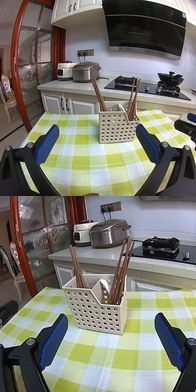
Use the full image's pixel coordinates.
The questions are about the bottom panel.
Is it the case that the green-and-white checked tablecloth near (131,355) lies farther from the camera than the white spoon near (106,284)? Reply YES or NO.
NO

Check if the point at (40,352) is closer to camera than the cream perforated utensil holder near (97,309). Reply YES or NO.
YES

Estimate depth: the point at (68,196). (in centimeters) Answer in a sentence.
The point at (68,196) lies at roughly 116.2 cm from the camera.

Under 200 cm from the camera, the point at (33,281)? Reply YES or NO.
YES

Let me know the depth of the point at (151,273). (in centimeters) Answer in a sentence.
The point at (151,273) lies at roughly 55.5 cm from the camera.

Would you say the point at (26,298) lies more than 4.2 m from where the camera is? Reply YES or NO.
NO

